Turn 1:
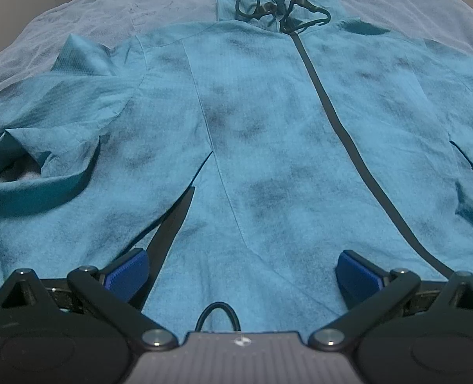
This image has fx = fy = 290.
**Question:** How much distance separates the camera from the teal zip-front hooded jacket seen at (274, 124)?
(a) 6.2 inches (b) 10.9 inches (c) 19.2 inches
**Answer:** (b)

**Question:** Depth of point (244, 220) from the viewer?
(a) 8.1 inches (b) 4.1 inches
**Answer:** (a)

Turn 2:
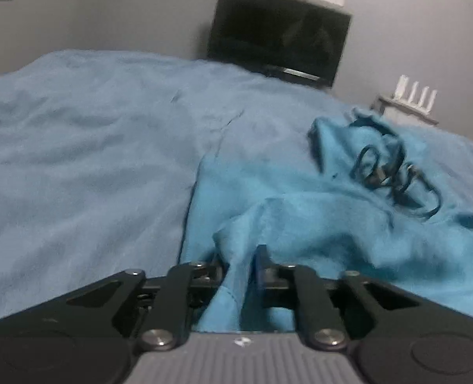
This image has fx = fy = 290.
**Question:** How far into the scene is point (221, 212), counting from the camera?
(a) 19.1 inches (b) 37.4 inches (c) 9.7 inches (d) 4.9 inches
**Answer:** (c)

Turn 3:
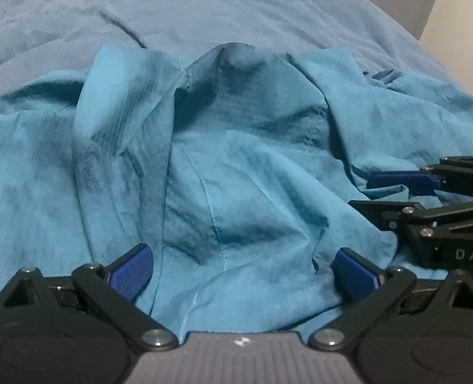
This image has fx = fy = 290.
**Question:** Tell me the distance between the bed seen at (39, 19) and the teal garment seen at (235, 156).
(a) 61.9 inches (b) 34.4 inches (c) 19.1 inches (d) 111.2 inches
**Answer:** (c)

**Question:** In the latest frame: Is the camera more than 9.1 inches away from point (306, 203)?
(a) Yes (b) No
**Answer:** (b)

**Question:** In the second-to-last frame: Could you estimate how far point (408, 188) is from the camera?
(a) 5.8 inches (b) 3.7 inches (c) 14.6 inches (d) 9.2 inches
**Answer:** (c)

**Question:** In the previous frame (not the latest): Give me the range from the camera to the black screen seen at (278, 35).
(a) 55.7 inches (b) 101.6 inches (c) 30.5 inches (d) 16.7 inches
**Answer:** (a)

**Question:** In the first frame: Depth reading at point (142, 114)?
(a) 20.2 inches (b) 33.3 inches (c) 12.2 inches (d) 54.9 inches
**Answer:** (c)

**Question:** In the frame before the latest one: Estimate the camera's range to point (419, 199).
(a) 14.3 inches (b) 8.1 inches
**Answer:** (a)

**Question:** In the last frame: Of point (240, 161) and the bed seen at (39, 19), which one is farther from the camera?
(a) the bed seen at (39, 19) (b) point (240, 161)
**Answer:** (a)

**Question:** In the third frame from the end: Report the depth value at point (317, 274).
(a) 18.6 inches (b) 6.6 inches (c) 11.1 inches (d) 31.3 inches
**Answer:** (b)

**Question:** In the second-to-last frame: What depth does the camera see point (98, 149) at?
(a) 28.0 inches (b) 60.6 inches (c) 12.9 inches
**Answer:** (c)

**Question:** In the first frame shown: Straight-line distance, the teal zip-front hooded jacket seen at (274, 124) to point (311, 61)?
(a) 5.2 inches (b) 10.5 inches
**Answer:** (a)

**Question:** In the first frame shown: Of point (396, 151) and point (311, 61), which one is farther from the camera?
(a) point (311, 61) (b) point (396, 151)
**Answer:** (a)

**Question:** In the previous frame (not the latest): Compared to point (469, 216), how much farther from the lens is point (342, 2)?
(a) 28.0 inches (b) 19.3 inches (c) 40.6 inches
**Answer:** (c)

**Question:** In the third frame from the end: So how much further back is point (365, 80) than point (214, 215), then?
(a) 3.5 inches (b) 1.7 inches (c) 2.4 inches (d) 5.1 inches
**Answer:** (a)

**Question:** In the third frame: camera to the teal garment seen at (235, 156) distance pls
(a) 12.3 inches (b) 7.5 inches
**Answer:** (b)

